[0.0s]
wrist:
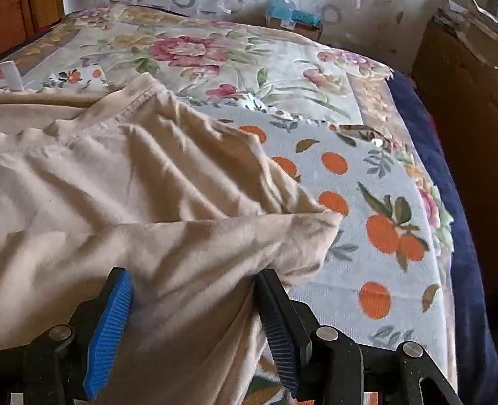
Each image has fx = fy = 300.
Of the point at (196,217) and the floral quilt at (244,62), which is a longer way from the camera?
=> The floral quilt at (244,62).
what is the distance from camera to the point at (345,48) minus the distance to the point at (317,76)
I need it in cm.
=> Approx. 83.1cm.
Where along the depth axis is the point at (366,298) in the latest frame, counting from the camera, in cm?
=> Approx. 14.4cm.
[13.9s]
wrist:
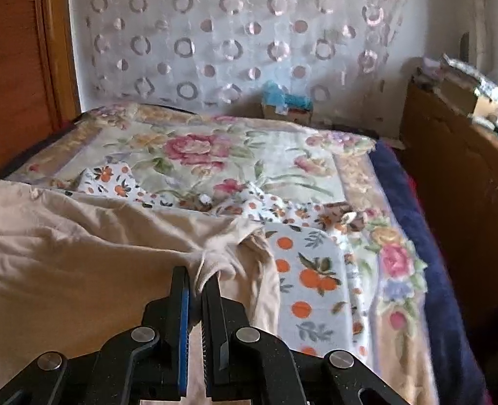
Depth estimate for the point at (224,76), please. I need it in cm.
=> Approx. 193.6cm.
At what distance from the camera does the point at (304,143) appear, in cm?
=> Approx. 127.9cm.
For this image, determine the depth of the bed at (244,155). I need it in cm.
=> Approx. 116.0cm.
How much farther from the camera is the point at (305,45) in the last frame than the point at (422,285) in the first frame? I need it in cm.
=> 162.7cm.
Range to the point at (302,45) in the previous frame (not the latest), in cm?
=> Approx. 99.7cm.
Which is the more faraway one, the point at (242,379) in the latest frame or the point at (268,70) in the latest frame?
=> The point at (268,70) in the latest frame.
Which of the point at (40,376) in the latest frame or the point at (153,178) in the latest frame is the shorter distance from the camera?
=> The point at (40,376) in the latest frame.
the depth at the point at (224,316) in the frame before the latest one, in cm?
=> Approx. 11.4cm.
